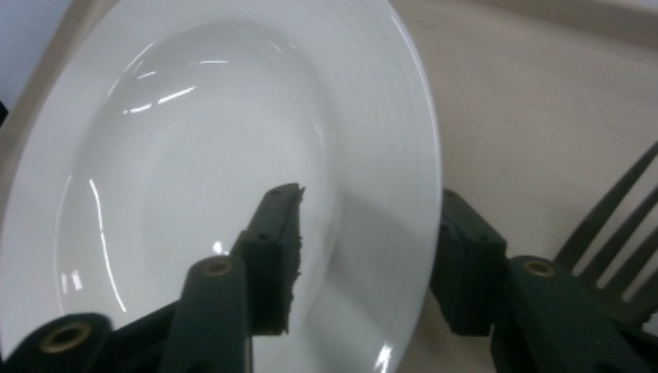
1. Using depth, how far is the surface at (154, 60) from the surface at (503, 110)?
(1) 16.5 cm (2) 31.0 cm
1
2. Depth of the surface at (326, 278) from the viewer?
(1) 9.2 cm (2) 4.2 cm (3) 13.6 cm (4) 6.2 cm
1
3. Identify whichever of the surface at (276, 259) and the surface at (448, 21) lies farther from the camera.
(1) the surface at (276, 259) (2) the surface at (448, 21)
2
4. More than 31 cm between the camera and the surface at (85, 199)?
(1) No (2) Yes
1
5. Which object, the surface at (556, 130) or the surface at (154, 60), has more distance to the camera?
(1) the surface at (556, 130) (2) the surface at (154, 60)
2
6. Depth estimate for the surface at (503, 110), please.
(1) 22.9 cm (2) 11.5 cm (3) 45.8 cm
2
